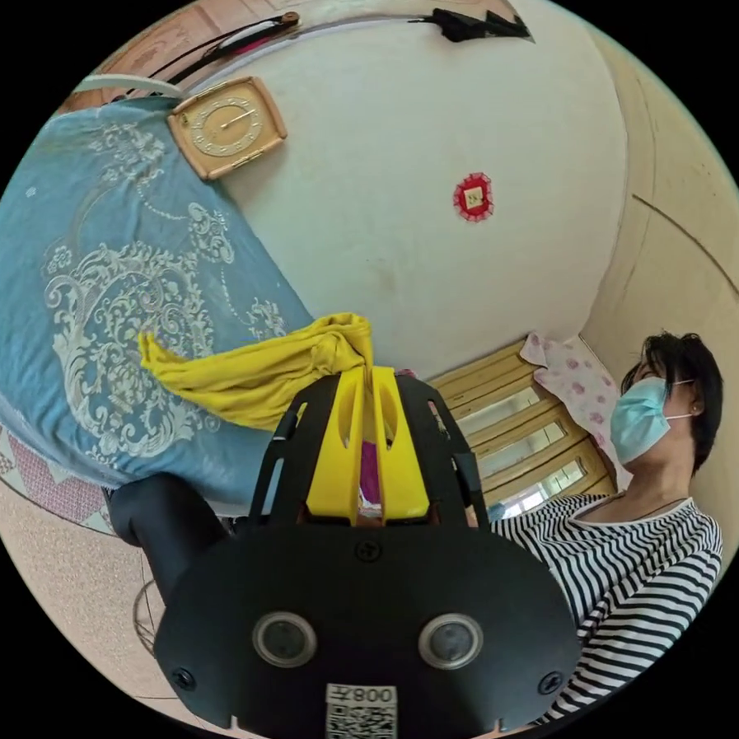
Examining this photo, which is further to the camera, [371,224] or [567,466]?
[567,466]

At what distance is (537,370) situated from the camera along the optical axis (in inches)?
80.73

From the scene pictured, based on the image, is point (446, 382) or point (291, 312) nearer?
point (291, 312)

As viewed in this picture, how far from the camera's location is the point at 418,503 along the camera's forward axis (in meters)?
0.06

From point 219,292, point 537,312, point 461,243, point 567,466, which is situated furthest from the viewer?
point 537,312

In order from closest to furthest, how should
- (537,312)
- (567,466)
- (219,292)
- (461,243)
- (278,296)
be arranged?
(219,292)
(278,296)
(461,243)
(567,466)
(537,312)

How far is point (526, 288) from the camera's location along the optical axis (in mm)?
1754

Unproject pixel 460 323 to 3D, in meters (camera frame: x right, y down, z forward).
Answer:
(0.820, -0.416, 1.956)

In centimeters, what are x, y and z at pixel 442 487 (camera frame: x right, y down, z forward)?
(2.3, 3.7, 6.6)

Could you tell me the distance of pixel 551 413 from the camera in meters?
1.85

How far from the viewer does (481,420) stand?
6.939 ft

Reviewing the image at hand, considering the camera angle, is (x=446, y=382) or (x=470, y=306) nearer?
(x=470, y=306)

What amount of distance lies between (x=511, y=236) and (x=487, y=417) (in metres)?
1.65

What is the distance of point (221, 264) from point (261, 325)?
0.28 metres

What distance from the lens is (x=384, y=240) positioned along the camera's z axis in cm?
125.6

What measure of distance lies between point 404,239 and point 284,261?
73.1 centimetres

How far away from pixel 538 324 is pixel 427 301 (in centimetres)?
157.2

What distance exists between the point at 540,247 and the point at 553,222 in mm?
250

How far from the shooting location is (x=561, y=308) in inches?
81.61

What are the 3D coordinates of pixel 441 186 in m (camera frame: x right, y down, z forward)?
(0.409, -1.046, 1.043)

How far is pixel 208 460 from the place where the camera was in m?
0.39

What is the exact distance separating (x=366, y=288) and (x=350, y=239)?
14.25 inches

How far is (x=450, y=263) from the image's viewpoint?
4.787 ft
